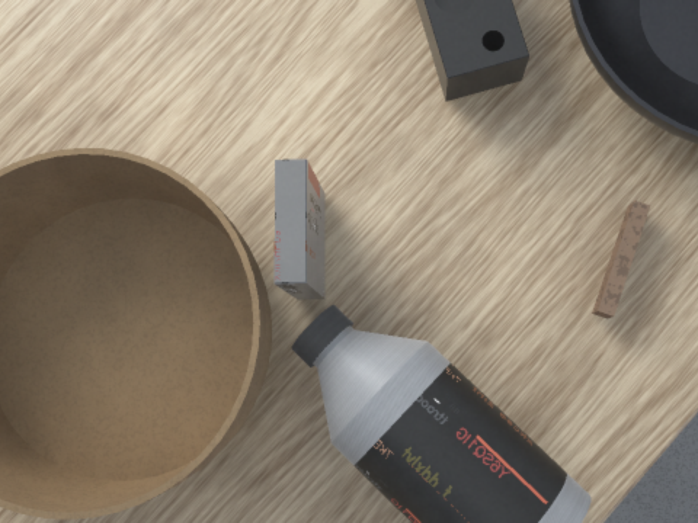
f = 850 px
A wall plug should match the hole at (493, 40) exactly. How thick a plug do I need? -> Around 0.4 inches.
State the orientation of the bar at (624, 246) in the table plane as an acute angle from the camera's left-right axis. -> Around 70 deg.
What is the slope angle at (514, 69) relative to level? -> Around 90 deg.
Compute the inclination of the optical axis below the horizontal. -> Around 80 deg.
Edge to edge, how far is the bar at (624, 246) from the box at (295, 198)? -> Around 5.5 inches.
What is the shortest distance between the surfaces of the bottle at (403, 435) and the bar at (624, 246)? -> Around 2.9 inches.
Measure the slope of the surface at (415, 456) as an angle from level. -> Around 15 deg.
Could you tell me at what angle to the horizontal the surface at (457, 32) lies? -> Around 0 deg.
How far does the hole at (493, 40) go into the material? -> Around 0.7 inches.
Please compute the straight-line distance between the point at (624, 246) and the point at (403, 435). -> Around 6.0 inches.
